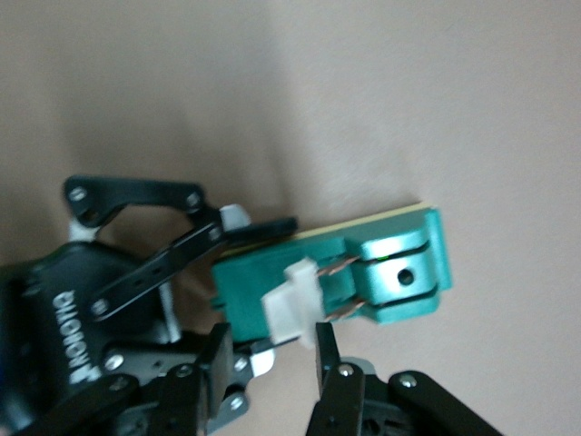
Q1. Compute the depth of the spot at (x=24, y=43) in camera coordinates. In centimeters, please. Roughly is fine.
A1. 19

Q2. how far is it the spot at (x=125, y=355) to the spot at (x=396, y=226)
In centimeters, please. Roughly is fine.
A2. 13

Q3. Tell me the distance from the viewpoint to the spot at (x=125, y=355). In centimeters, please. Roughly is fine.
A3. 15

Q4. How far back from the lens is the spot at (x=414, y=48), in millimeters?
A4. 194

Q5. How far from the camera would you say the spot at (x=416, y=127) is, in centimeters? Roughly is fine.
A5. 20

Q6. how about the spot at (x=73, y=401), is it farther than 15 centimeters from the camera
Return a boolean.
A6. False

